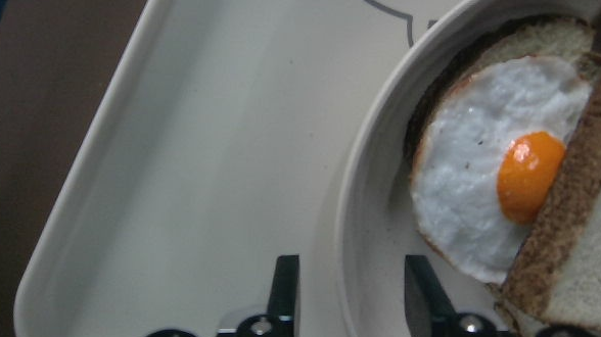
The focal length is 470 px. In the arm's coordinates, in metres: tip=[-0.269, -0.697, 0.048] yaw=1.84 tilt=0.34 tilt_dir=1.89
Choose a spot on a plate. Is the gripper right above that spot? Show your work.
Plate: pixel (376, 227)
Going straight down, the gripper lands at: (309, 242)
Gap right in the picture ~ 0.031 m
Gap up in the picture ~ 0.004 m
Picture right, in the arm's axes = (cos(yaw), sin(yaw)) = (cos(1.84), sin(1.84)) = (-0.266, 0.964)
Picture up, in the arm's axes = (-sin(yaw), cos(yaw)) = (-0.964, -0.266)
Move = gap right * picture right + gap up * picture up = 0.031 * (-0.266, 0.964) + 0.004 * (-0.964, -0.266) = (-0.012, 0.029) m
Goal = tip + move = (-0.269, -0.697) + (-0.012, 0.029) = (-0.281, -0.668) m
Length of the move = sqrt((-0.012)**2 + 0.029**2) = 0.031 m
Lined up (within 0.02 m)? 0.031 >= 0.02, so no
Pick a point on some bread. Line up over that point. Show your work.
Bread: pixel (573, 273)
Going straight down, the gripper lands at: (309, 242)
Gap right in the picture ~ 0.069 m
Gap up in the picture ~ 0.004 m
Picture right, in the arm's axes = (cos(yaw), sin(yaw)) = (cos(1.84), sin(1.84)) = (-0.266, 0.964)
Picture up, in the arm's axes = (-sin(yaw), cos(yaw)) = (-0.964, -0.266)
Move = gap right * picture right + gap up * picture up = 0.069 * (-0.266, 0.964) + 0.004 * (-0.964, -0.266) = (-0.022, 0.065) m
Goal = tip + move = (-0.269, -0.697) + (-0.022, 0.065) = (-0.291, -0.632) m
Length of the move = sqrt((-0.022)**2 + 0.065**2) = 0.069 m
Lined up before moving (within 0.02 m)? 0.069 >= 0.02, so no
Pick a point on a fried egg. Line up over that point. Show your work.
Fried egg: pixel (490, 154)
Going straight down, the gripper lands at: (309, 242)
Gap right in the picture ~ 0.056 m
Gap up in the picture ~ 0.041 m
Picture right, in the arm's axes = (cos(yaw), sin(yaw)) = (cos(1.84), sin(1.84)) = (-0.266, 0.964)
Picture up, in the arm's axes = (-sin(yaw), cos(yaw)) = (-0.964, -0.266)
Move = gap right * picture right + gap up * picture up = 0.056 * (-0.266, 0.964) + 0.041 * (-0.964, -0.266) = (-0.054, 0.043) m
Goal = tip + move = (-0.269, -0.697) + (-0.054, 0.043) = (-0.323, -0.654) m
Length of the move = sqrt((-0.054)**2 + 0.043**2) = 0.069 m
Lined up before moving (within 0.02 m)? 0.069 >= 0.02, so no
